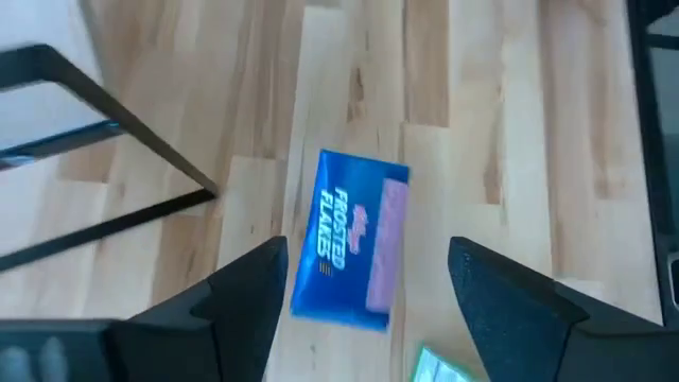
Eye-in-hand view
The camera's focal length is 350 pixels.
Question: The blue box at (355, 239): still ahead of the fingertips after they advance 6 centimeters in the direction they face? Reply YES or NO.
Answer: NO

